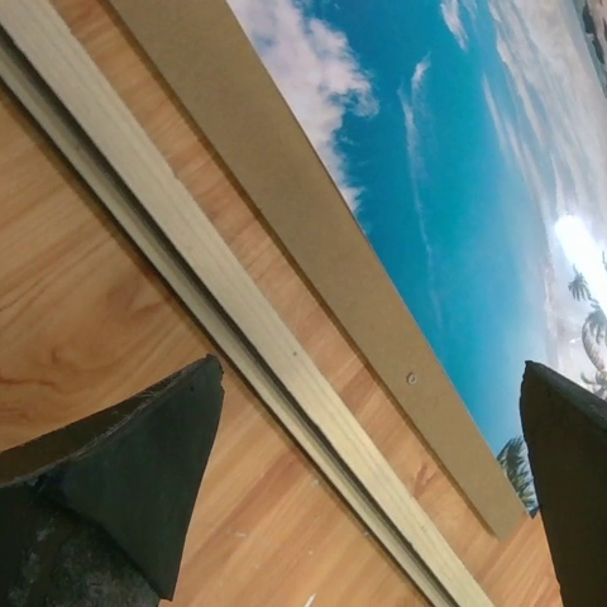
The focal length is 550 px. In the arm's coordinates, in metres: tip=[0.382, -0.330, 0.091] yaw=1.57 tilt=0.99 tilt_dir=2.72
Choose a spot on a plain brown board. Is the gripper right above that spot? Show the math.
Plain brown board: at (186, 30)
Going straight down, the gripper lands at: (281, 351)
Gap right in the image: about -0.032 m
Gap up in the image: about 0.111 m
Image right, in the arm's axes = (cos(yaw), sin(yaw)) = (cos(1.57), sin(1.57)) = (0.001, 1.000)
Image up, in the arm's axes = (-sin(yaw), cos(yaw)) = (-1.000, 0.001)
Move = gap right * image right + gap up * image up = -0.032 * (0.001, 1.000) + 0.111 * (-1.000, 0.001) = (-0.111, -0.032) m
New position = tip + move = (0.382, -0.330) + (-0.111, -0.032) = (0.271, -0.362) m
Distance to move = sqrt((-0.111)^2 + (-0.032)^2) = 0.116 m
Lined up (within 0.02 m)? 0.116 >= 0.02, so no
